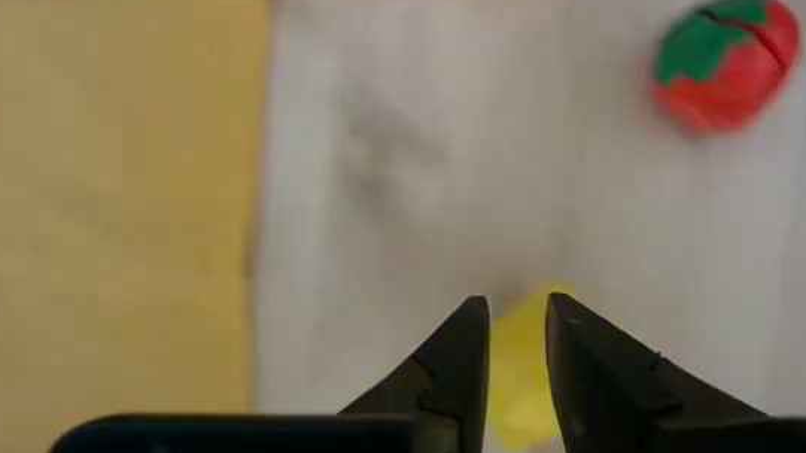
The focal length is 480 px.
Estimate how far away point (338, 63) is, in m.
0.168
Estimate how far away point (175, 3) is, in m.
0.163
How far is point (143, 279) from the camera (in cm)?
16.4
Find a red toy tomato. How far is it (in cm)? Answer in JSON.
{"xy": [729, 49], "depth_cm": 14.6}
